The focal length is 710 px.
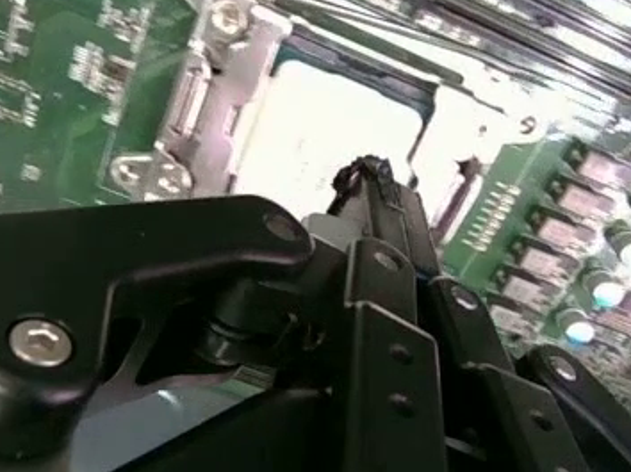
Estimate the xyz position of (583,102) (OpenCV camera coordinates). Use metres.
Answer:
(0.071, -0.035, 0.186)

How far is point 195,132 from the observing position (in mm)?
188

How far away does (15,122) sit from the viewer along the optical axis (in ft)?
0.638

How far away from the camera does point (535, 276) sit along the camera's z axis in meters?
0.205

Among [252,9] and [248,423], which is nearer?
[248,423]

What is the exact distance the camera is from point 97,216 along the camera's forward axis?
0.094 m

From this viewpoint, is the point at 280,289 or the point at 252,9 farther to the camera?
the point at 252,9

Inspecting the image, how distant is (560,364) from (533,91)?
0.089m

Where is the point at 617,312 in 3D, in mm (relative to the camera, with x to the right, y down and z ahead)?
(94, 24, 216)

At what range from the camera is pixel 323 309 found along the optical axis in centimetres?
11.1

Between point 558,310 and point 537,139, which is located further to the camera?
point 558,310

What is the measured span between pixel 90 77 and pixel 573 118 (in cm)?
12.9

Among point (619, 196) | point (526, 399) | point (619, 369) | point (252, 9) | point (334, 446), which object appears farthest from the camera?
point (619, 369)

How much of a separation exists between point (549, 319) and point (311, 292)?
5.13 inches

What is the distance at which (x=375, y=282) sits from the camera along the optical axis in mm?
112

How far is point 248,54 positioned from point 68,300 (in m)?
0.112

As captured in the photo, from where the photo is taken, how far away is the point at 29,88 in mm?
190

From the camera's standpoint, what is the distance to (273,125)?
18.4 centimetres

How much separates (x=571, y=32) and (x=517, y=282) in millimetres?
71

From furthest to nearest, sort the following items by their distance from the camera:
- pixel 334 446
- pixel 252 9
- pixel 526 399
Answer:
pixel 252 9, pixel 526 399, pixel 334 446

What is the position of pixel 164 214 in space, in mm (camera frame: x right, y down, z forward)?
(-22, -3, 102)

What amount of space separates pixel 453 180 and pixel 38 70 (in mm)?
114

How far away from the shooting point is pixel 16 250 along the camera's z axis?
82mm
